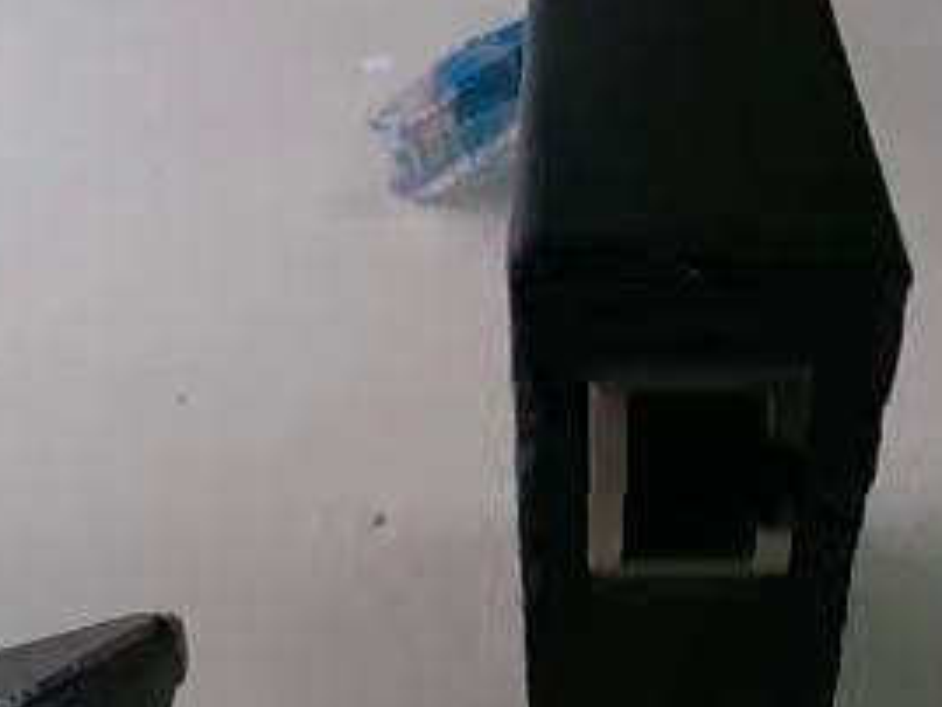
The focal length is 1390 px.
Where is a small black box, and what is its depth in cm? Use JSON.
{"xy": [691, 166], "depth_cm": 7.6}
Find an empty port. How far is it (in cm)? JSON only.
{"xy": [691, 474], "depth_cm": 7.8}
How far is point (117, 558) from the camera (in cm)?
12.9
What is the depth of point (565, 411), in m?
0.076
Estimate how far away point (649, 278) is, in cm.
7.1
